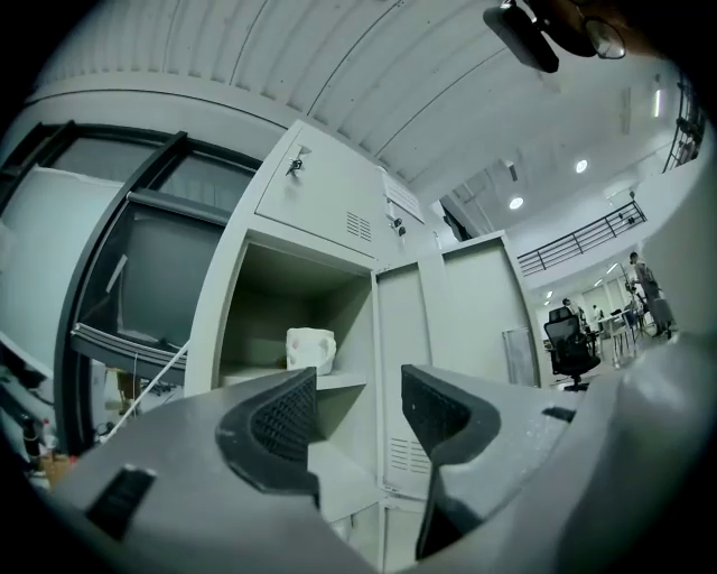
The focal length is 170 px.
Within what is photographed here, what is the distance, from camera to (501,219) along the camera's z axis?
14.953 feet

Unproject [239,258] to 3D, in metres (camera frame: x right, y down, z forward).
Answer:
(-0.171, -0.039, 0.210)

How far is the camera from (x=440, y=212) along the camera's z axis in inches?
102.07

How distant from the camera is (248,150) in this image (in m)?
1.001

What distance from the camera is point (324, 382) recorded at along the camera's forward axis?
26.7cm

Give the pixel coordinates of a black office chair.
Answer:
[571, 342]

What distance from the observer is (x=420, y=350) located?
0.841ft

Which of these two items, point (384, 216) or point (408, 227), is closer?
point (384, 216)

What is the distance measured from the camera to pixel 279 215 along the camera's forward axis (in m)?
0.259

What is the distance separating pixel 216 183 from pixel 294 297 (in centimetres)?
126.8

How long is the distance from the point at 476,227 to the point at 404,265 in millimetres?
6386

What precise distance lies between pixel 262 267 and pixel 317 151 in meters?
0.344

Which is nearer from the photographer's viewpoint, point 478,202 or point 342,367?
point 342,367

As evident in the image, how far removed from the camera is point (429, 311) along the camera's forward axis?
26.1cm

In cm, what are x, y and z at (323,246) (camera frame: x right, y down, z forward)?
(-6.5, -7.1, 29.6)

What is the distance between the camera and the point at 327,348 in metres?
0.305

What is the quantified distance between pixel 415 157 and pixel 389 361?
6.267 ft

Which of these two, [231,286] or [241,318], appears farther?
[241,318]
